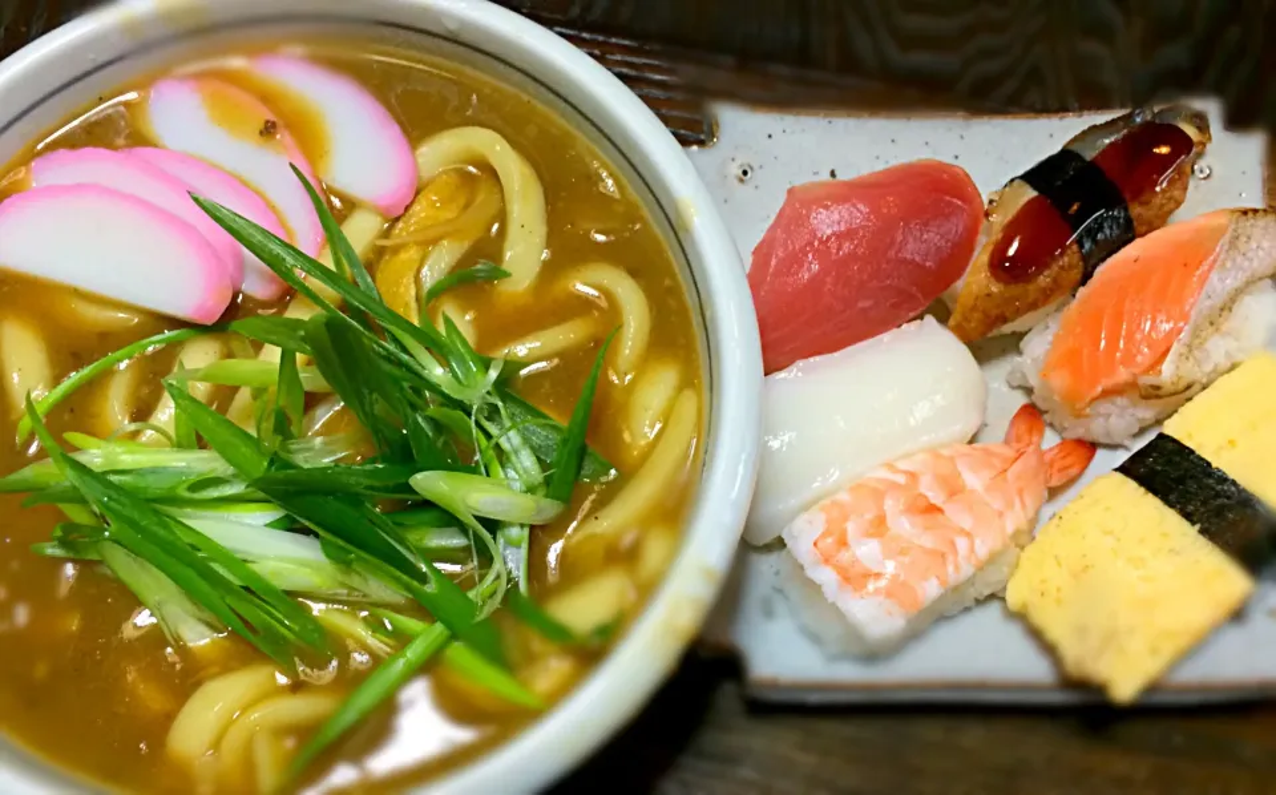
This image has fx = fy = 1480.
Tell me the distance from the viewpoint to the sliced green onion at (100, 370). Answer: 32.0 cm
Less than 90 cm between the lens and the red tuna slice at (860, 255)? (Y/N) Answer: Y
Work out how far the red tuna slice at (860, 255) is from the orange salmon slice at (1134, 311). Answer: 7.3 cm
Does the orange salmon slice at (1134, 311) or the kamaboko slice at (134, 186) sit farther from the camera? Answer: the orange salmon slice
